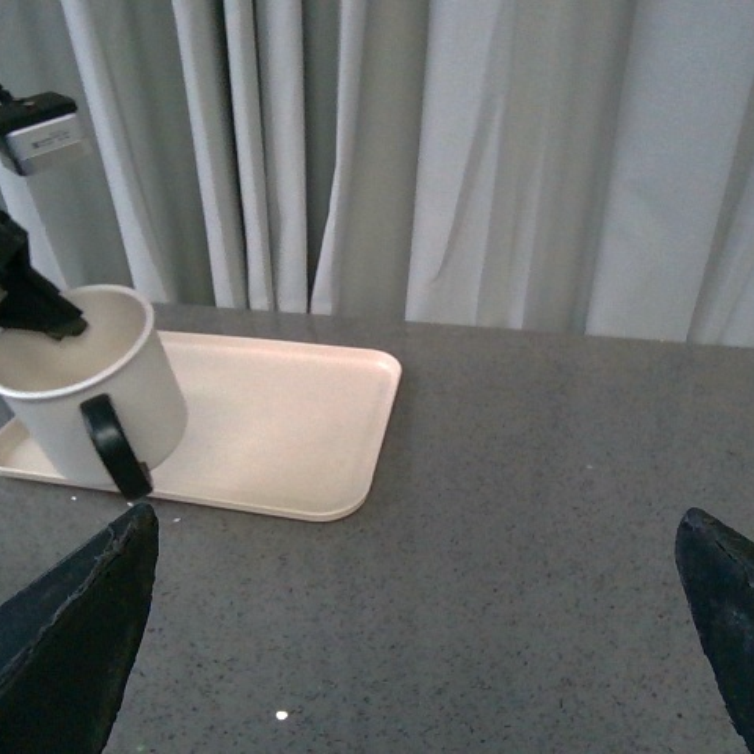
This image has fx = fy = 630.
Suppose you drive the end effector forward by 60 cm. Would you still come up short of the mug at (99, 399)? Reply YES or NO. NO
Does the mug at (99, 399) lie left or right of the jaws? left
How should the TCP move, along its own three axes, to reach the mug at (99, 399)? left by 16.6 cm, then down by 12.2 cm, then forward by 23.8 cm
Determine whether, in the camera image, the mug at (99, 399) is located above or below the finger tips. above
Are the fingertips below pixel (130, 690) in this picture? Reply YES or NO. NO
